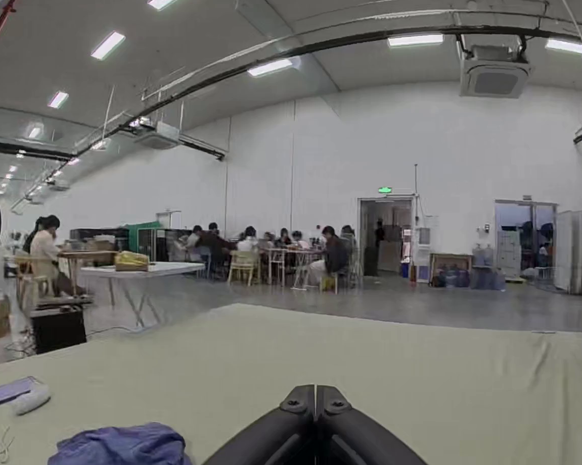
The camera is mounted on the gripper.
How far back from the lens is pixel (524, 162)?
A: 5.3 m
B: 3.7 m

A: 5.3 m

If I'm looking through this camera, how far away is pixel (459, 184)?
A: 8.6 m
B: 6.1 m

B: 6.1 m

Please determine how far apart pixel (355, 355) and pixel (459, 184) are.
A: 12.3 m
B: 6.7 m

B: 6.7 m

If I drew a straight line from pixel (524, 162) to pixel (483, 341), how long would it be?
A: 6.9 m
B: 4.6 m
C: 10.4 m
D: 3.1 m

A: 6.9 m

